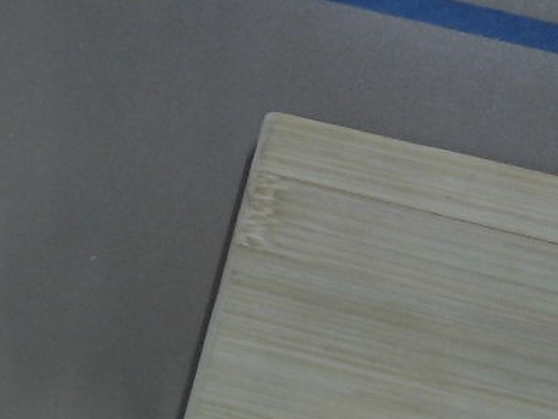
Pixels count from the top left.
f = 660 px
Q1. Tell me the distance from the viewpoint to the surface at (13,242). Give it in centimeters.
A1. Estimated at 21.1 centimeters.

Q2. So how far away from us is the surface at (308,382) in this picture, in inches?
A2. I'd say 7.3 inches.

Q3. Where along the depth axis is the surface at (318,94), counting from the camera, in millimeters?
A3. It's roughly 213 millimeters from the lens.

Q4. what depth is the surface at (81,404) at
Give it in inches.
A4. Approximately 8.0 inches.

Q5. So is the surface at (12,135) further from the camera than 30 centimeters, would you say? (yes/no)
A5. No

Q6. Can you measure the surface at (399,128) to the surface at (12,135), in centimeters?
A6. Roughly 12.6 centimeters in a straight line.

